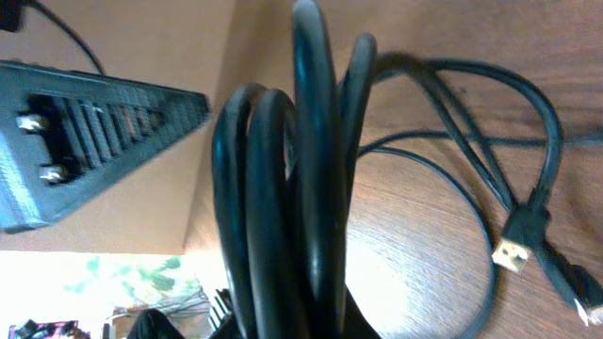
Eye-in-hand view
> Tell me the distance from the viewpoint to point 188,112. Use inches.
5.7 inches.
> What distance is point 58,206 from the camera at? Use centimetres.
12.8 centimetres.
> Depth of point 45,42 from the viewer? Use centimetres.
65.5 centimetres.
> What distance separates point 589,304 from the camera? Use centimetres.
16.4 centimetres.
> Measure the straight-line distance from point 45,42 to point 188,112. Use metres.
0.753 metres.
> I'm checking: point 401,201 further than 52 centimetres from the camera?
No.
